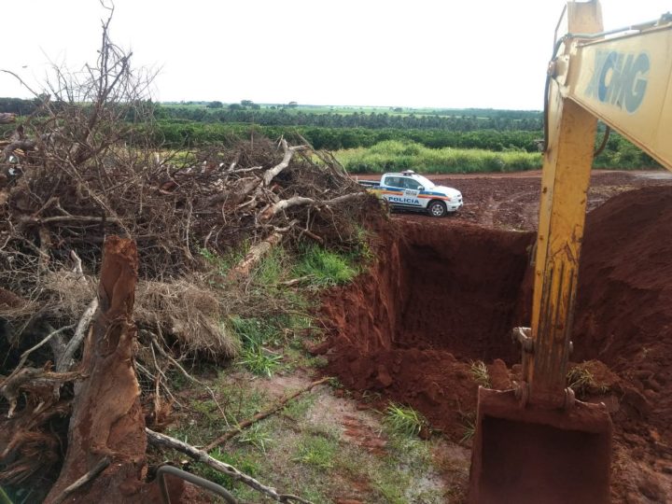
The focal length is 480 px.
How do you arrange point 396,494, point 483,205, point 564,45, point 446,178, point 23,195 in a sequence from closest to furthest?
point 564,45 → point 396,494 → point 23,195 → point 483,205 → point 446,178

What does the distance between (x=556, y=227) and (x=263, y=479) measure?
9.93 feet

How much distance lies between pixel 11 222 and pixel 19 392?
281cm

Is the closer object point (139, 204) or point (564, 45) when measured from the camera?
point (564, 45)

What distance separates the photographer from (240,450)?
4285mm

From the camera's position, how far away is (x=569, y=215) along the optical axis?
117 inches

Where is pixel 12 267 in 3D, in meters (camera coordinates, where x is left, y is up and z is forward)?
(3.61, -0.17, 5.32)

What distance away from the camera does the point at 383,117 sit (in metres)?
76.8

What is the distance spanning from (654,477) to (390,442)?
2215mm

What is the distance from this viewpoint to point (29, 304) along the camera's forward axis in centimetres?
455

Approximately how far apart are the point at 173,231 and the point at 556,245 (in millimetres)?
5117

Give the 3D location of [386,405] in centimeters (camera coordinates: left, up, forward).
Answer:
(-53, -161, 500)

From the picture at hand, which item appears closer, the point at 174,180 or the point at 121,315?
the point at 121,315

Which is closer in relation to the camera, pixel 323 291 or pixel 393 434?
pixel 393 434

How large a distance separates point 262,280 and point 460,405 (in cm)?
347

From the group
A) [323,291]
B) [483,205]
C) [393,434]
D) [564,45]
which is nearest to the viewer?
[564,45]

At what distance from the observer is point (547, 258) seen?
306 cm

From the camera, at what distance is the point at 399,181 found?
52.9 ft

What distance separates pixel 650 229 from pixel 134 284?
9.05 m

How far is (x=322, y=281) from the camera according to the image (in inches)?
320

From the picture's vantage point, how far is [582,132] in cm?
294

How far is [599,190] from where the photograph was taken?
19.0m

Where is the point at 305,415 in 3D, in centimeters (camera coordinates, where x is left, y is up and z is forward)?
(31, -166, 484)
